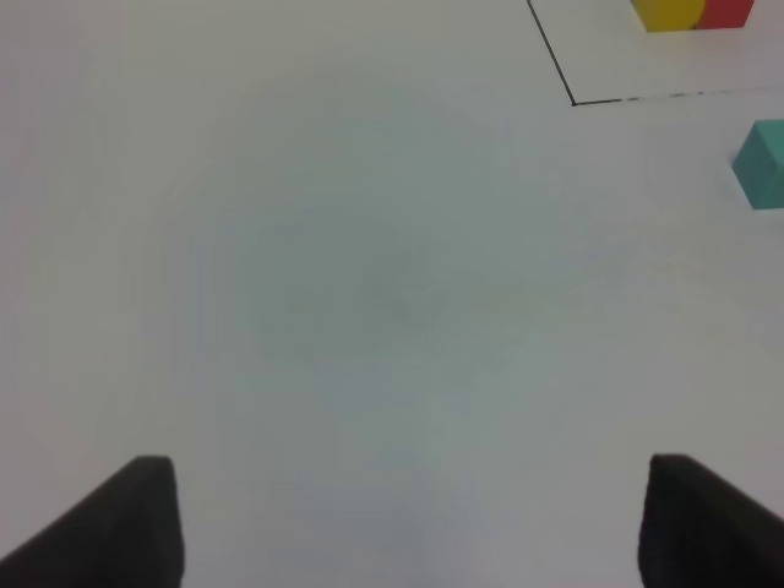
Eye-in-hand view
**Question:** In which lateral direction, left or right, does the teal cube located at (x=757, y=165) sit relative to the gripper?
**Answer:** Right.

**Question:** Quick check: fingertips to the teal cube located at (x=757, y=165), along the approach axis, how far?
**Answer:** 358 mm.

